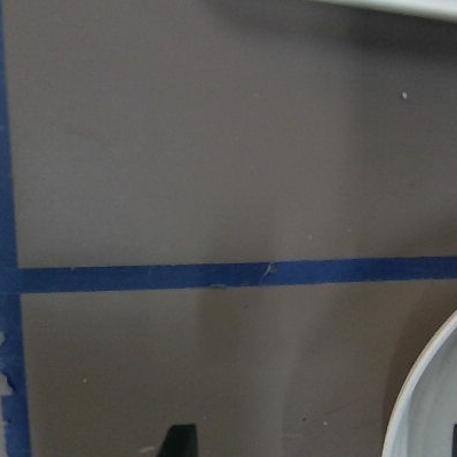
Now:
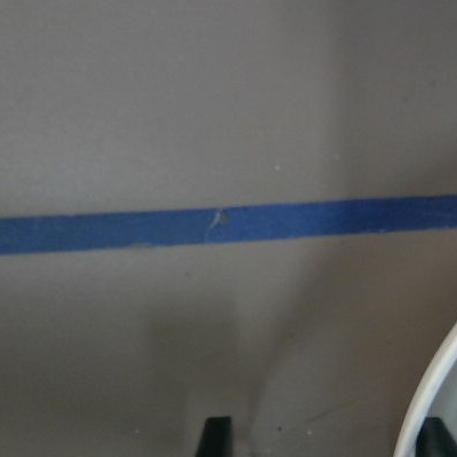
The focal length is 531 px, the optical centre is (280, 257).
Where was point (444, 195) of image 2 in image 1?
[421, 257]
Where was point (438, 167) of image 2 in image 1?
[416, 238]
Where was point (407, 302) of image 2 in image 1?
[395, 330]
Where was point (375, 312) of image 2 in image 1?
[373, 336]
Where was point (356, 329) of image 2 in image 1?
[360, 348]
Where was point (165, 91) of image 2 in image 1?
[240, 186]
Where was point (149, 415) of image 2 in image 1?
[213, 406]
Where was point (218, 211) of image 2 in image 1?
[269, 264]
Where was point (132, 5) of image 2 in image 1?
[223, 134]
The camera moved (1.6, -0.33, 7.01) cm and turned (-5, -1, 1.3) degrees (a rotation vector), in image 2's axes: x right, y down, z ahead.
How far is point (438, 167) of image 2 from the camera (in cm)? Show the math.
Same point in image 1: (416, 238)
Lens distortion: small
Corrected for the turn = (416, 238) rotated by (5, 1, -1.3) degrees = (426, 188)
Shift in y = 188 − 167 = 21 px
Pixels from centre = 188 − 257 = -69 px
Depth = (focal length × move down − pixels from centre × move ahead) / shift = (531 × (-0.33) − (-69) × 7.01) / 21 = (-175.23 − (-483.69)) / 21 = 308.46 / 21 = 14.7 cm
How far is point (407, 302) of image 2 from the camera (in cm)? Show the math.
Same point in image 1: (395, 330)
Lens distortion: small
Corrected for the turn = (395, 330) rotated by (5, 1, -1.3) degrees = (405, 281)
Shift in y = 281 − 302 = -21 px
Pixels from centre = 281 − 257 = 24 px
Depth = (focal length × move down − pixels from centre × move ahead) / shift = (531 × (-0.33) − 24 × 7.01) / (-21) = (-175.23 − 168.24) / (-21) = -343.47 / (-21) = 16.4 cm
